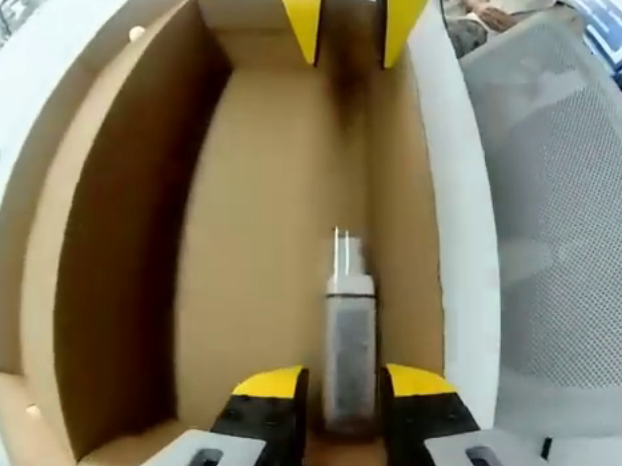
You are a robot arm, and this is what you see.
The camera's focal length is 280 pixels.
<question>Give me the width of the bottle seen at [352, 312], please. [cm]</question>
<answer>2.6</answer>
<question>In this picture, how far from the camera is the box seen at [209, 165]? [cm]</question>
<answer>17.7</answer>
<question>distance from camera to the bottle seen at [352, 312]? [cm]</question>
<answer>14.7</answer>
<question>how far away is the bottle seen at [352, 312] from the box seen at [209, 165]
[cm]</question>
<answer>13.8</answer>
